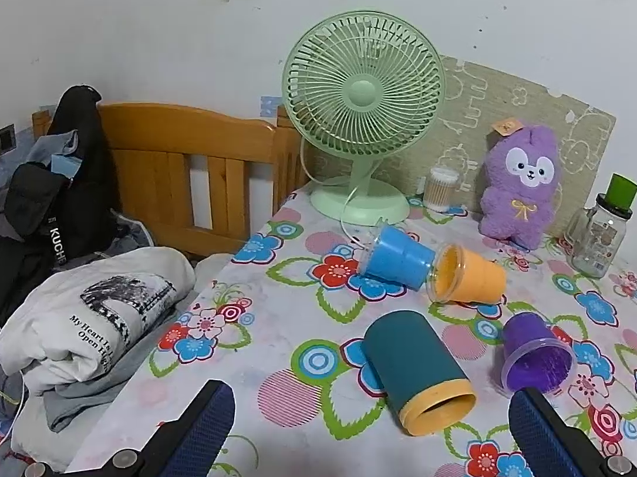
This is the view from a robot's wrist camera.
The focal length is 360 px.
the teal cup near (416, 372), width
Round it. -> ~0.07 meters
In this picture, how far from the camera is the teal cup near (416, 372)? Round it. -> ~0.28 meters
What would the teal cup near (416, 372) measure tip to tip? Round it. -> ~0.12 meters
